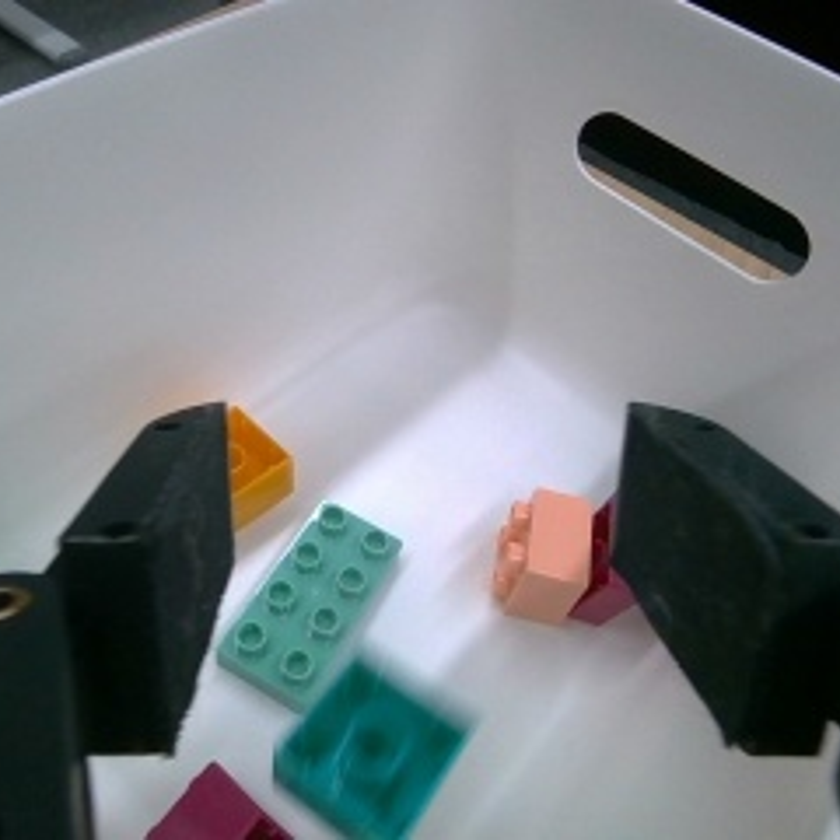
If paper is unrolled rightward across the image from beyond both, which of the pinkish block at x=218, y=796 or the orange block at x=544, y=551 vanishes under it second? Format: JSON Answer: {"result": "the orange block"}
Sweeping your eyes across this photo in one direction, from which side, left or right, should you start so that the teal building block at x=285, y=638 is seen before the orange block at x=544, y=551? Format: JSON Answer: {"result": "left"}
